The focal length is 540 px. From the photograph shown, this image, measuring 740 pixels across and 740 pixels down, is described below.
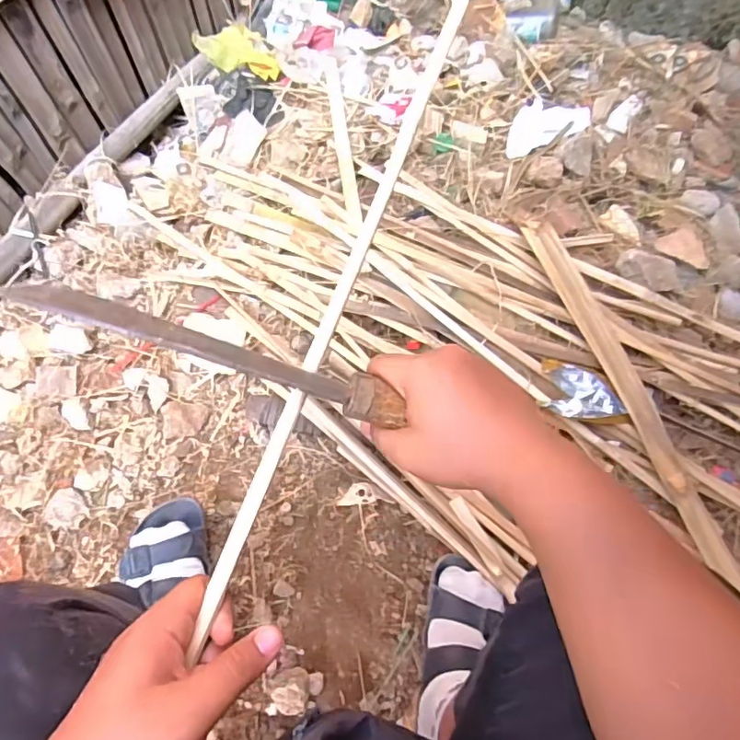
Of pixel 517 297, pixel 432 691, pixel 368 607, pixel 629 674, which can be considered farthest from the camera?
pixel 517 297

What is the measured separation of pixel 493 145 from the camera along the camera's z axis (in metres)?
1.051

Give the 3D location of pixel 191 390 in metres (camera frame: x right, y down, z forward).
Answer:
(-0.281, 0.033, 0.849)

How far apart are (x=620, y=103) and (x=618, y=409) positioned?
66.1 centimetres

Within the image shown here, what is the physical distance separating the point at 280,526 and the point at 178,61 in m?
0.952

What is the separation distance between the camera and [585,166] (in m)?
1.012

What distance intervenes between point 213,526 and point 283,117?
2.641 feet

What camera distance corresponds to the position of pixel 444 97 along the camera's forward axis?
1108mm

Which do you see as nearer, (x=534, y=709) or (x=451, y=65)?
(x=534, y=709)

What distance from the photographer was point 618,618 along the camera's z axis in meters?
0.271

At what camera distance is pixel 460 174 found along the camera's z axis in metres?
0.989

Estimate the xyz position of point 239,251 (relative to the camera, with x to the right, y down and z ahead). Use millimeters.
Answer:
(-219, -199, 904)

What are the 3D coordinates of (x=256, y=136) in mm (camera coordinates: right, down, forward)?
(-225, -462, 1064)

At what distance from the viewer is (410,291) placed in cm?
85.6

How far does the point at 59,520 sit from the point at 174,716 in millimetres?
598

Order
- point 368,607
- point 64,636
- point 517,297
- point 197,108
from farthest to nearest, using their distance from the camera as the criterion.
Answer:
point 197,108 > point 517,297 > point 368,607 > point 64,636

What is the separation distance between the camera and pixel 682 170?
101.6cm

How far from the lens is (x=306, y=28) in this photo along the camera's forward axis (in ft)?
3.870

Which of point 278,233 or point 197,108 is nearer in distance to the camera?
point 278,233

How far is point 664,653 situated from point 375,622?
20.61 inches

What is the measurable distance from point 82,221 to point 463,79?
0.806 metres

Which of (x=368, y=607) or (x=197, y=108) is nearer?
(x=368, y=607)

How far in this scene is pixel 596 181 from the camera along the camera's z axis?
1008mm
